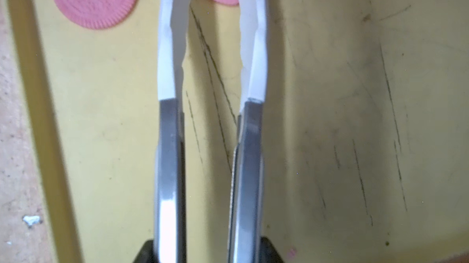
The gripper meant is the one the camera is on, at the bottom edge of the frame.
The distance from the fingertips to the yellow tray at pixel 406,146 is 15.5 cm.
